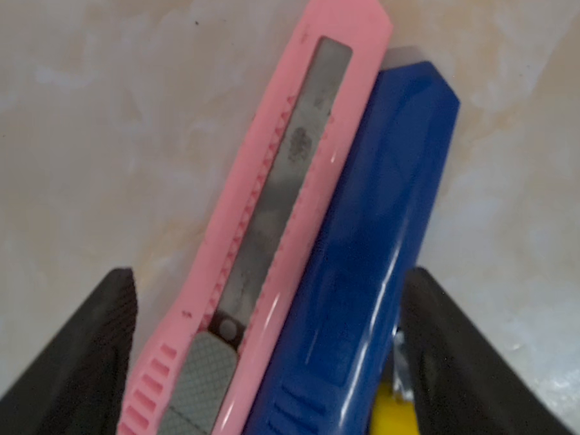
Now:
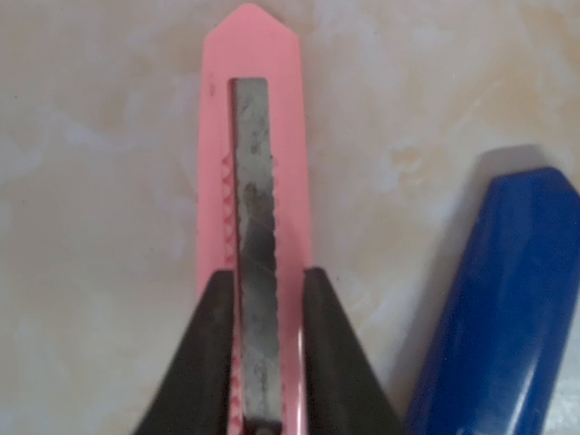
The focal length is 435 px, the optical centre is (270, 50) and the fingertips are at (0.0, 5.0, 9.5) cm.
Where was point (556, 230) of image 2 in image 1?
[421, 113]
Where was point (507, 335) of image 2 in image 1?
[379, 209]
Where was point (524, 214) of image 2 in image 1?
[395, 102]
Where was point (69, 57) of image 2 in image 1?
[36, 10]
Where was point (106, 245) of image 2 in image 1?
[75, 167]
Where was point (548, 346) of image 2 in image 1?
[414, 217]
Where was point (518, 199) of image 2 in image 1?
[392, 91]
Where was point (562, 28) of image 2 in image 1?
out of view
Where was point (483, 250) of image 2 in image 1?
[364, 137]
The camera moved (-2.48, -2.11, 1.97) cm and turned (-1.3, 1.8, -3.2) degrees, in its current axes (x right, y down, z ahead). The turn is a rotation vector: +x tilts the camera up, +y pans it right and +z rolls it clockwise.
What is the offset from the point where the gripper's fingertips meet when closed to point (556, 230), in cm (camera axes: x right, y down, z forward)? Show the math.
In image 1: (421, 113)
Lens distortion: small
Without the rotation = (421, 113) rotated by (1.3, -1.8, 3.2) degrees = (402, 110)
Parallax in x = 402 - 556 = -154 px
Pixels from centre = 402 - 270 = 132 px
Depth = (focal length * move right - pixels from centre * move ahead) / parallax = (435 * (-2.48) - 132 * 1.97) / (-154) = (-1078.8 - 260.04) / (-154) = -1338.84 / (-154) = 8.7 cm
Right of the camera ≈ 5.7 cm
Down from the camera ≈ 3.4 cm
From the fingertips = (right, down, depth) - fingertips = (5.7, 3.4, 8.7) - (0.0, 5.0, 9.5) = (5.7, -1.6, -0.8) cm
Is that point where the fingertips would close? no
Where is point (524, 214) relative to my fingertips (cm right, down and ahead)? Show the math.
In image 1: (395, 102)
Lens distortion: small
Without the rotation = (395, 102) rotated by (1.3, -1.8, 3.2) degrees = (377, 98)
Parallax in x = 377 - 524 = -147 px
Pixels from centre = 377 - 270 = 107 px
Depth = (focal length * move right - pixels from centre * move ahead) / parallax = (435 * (-2.48) - 107 * 1.97) / (-147) = (-1078.8 - 210.79) / (-147) = -1289.59 / (-147) = 8.8 cm
Right of the camera ≈ 5.2 cm
Down from the camera ≈ 3.1 cm
From the fingertips = (right, down, depth) - fingertips = (5.2, 3.1, 8.8) - (0.0, 5.0, 9.5) = (5.2, -1.9, -0.7) cm
Is that point where the fingertips would close? no
